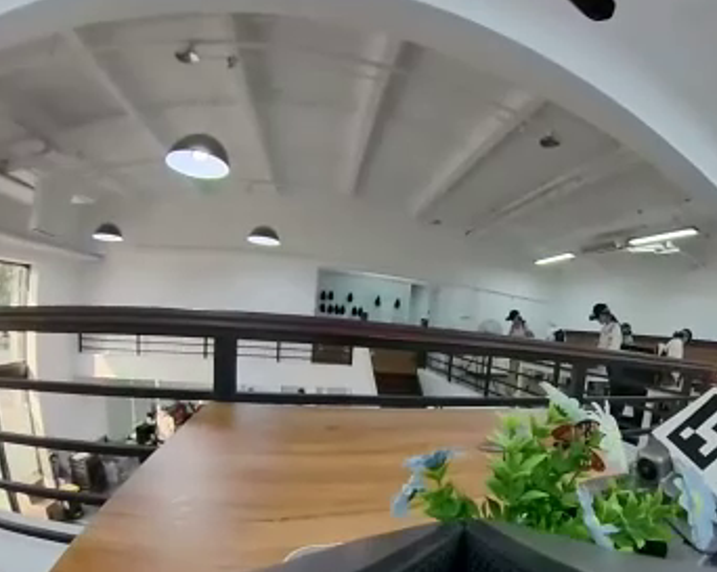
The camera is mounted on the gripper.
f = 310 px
So how far away from us is the spot at pixel <357, 447> in this picture? 1.7 feet
So how far away from us is the dark railing at pixel <221, 336> in this picture? 3.0 feet
So how far away from us is the spot at pixel <671, 237> in this picture? 11.0 feet
